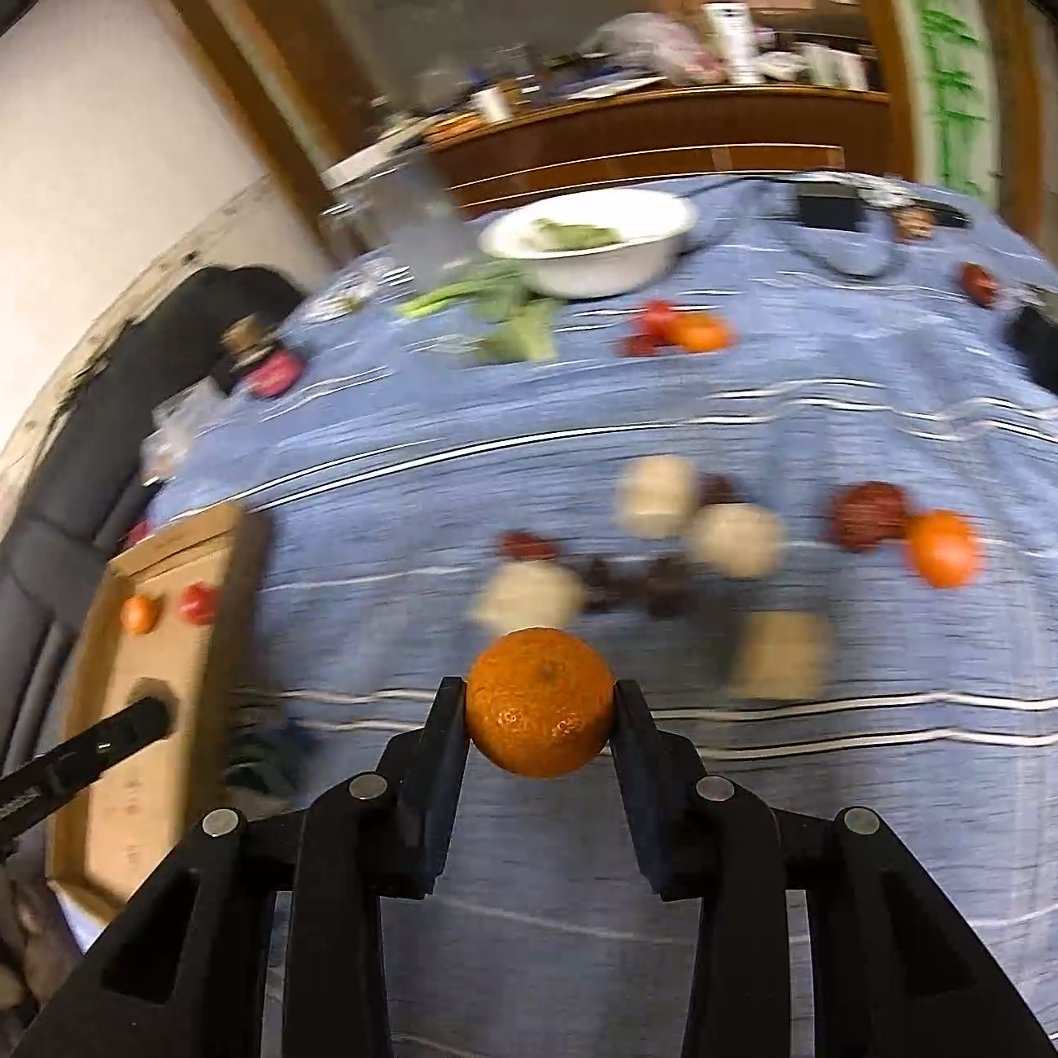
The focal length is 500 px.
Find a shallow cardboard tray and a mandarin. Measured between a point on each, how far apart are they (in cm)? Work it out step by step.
Shallow cardboard tray: at (150, 780), depth: about 24.1 cm
Mandarin: at (539, 696), depth: about 10.6 cm
Offset in the image plane: about 28.9 cm
Depth offset = 24.1 - 10.6 = 13.5 cm
Distance = sqrt(offset in the image plane^2 + depth offset^2) = sqrt(28.9^2 + 13.5^2) = 31.9 cm
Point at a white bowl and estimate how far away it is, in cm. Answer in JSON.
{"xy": [625, 266], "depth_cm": 29.3}
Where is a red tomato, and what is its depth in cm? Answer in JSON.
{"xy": [196, 608], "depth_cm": 27.9}
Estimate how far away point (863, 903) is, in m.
0.046
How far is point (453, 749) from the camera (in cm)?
9.4
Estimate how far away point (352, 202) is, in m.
0.334
